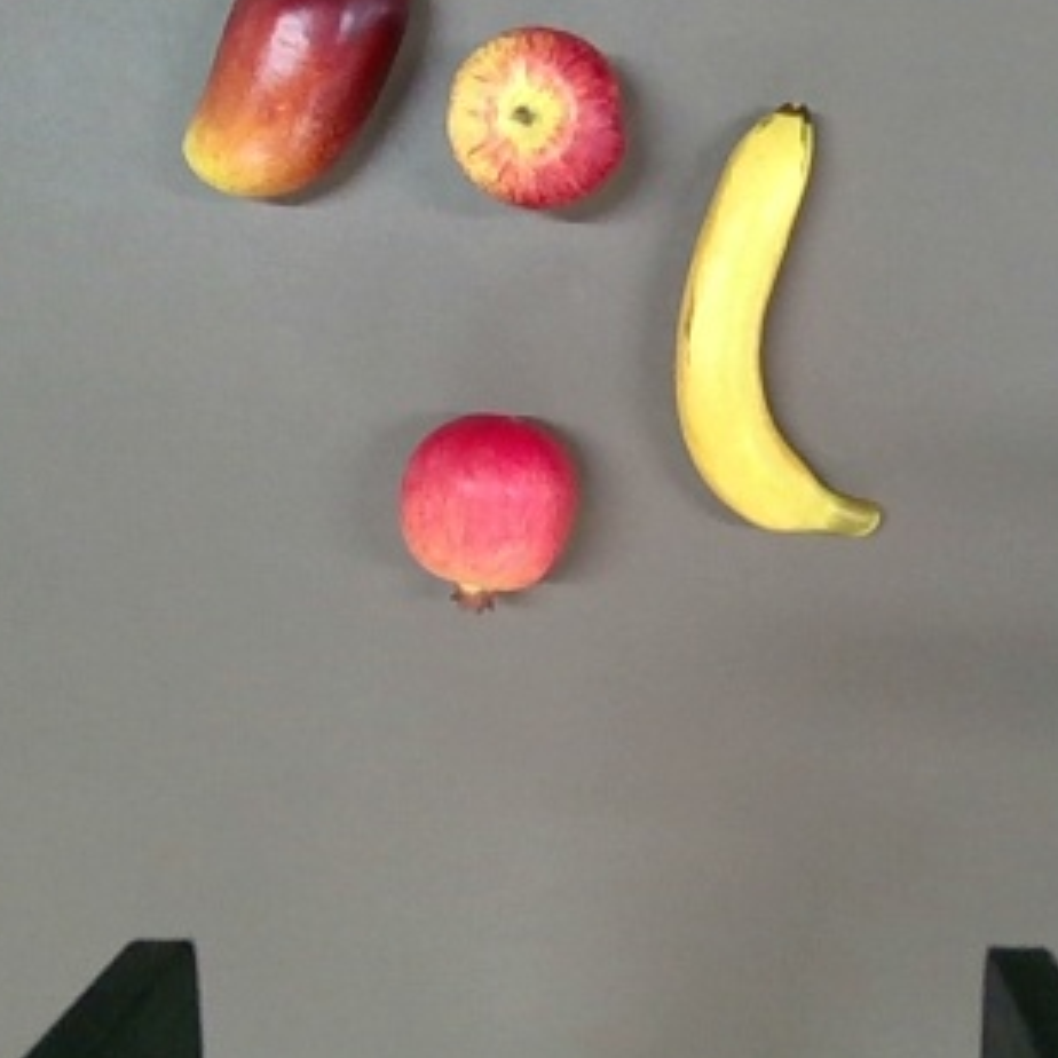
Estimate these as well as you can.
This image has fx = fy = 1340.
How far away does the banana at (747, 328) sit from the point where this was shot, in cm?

Estimated at 57.3 centimetres.

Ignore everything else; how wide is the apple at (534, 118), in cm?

7.2 centimetres wide.

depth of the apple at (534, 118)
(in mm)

It's roughly 533 millimetres from the lens.

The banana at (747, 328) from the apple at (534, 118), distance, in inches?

roughly 4.9 inches

